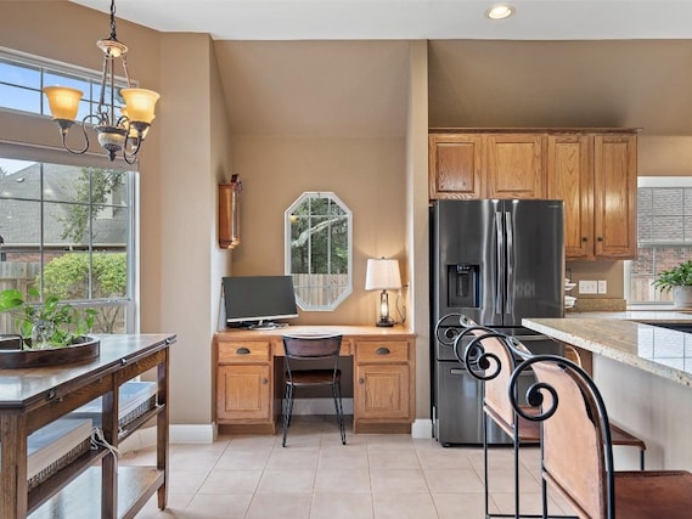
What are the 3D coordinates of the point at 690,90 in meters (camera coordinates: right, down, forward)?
(2.91, -1.43, 4.06)

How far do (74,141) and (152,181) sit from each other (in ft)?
1.88

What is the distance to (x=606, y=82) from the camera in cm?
402

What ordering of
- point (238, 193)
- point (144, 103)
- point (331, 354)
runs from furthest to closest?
point (238, 193)
point (331, 354)
point (144, 103)

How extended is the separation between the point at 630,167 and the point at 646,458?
2.91m

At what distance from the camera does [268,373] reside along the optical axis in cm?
380

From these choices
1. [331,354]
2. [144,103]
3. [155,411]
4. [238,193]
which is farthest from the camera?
[238,193]

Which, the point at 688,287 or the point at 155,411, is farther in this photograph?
the point at 688,287

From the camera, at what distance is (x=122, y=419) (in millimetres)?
2285

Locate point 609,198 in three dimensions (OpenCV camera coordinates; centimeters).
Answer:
(217, -50, 396)

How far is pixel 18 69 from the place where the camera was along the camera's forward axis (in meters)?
3.02

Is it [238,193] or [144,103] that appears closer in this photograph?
[144,103]

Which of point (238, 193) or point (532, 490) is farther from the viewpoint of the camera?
point (238, 193)

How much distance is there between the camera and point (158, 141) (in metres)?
3.67

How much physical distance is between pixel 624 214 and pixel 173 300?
368cm

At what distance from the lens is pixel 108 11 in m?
3.37

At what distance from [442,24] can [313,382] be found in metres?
2.84

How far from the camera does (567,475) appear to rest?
1.26 m

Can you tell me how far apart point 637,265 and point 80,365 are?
15.0 ft

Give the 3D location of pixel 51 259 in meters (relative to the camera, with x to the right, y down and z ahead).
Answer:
(-1.93, 0.00, 3.20)

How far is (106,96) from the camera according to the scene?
11.7ft

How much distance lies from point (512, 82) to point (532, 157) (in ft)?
2.24

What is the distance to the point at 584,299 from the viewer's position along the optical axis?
4.31 meters
